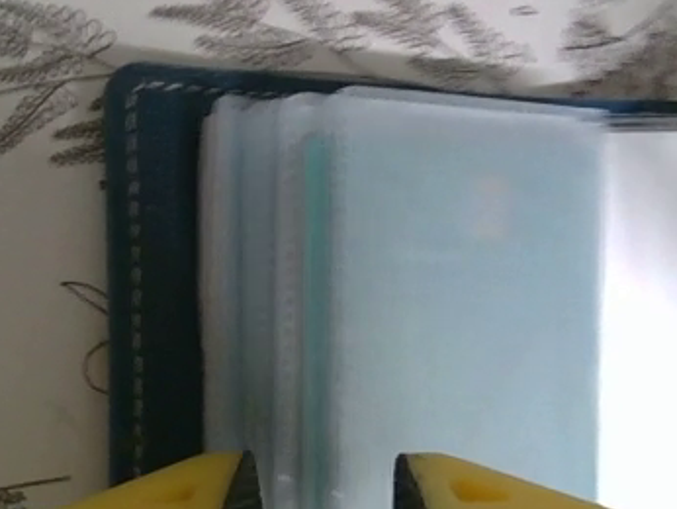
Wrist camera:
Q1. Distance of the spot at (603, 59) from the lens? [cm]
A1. Around 15.5 cm.

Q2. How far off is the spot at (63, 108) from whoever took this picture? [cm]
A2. Around 10.1 cm.

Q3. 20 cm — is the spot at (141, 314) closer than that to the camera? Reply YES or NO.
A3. YES.

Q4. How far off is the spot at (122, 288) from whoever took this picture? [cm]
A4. Around 10.5 cm.

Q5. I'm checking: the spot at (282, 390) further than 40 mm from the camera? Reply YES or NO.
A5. YES.

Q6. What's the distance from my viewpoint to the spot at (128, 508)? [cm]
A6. Around 7.7 cm.

